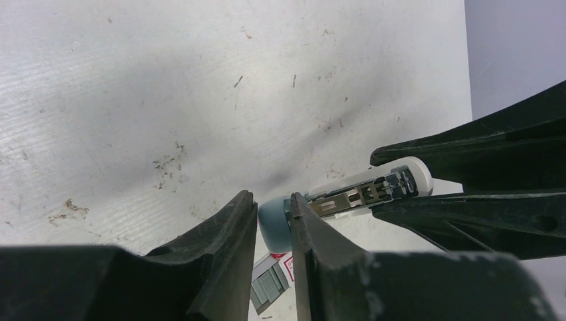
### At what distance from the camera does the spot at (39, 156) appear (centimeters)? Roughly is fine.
17

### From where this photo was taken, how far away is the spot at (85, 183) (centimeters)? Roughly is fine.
19

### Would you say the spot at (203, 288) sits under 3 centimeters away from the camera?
No.

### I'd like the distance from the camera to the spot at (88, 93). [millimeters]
185

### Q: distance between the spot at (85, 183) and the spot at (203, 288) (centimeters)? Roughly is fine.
17

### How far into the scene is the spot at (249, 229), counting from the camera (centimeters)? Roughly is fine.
13

